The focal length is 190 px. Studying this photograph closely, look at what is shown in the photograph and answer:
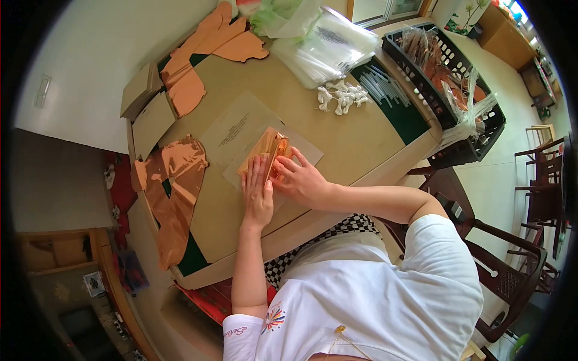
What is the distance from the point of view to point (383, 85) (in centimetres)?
40.5

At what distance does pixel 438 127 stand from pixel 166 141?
2.632ft

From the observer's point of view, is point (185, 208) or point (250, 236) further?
point (185, 208)

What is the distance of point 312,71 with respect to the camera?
41.1 cm

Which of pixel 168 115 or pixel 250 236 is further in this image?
pixel 168 115

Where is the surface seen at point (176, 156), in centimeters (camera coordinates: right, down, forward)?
(-34.4, -6.7, 46.0)

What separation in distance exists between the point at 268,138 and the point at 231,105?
153 mm

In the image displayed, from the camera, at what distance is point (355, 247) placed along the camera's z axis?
42.2 cm

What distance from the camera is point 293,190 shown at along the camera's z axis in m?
0.36

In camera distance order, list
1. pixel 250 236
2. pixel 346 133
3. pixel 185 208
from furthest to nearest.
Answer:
pixel 185 208, pixel 346 133, pixel 250 236

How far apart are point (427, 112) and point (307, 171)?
0.38 meters

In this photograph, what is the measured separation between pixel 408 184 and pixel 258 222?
111.5 cm

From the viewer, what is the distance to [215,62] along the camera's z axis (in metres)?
0.47

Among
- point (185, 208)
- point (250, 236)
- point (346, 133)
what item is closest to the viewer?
point (250, 236)

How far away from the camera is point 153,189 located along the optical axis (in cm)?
47.9

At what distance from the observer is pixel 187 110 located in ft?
1.55

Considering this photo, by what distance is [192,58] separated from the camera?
49.8cm

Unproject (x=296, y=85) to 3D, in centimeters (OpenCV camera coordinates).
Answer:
(0.7, -23.8, 42.6)

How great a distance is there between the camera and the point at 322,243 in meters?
0.49

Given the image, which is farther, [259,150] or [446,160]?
[446,160]

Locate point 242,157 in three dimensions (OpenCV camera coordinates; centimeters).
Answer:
(-12.2, -5.3, 43.2)

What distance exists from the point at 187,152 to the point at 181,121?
0.12 metres

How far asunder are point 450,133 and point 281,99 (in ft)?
1.57
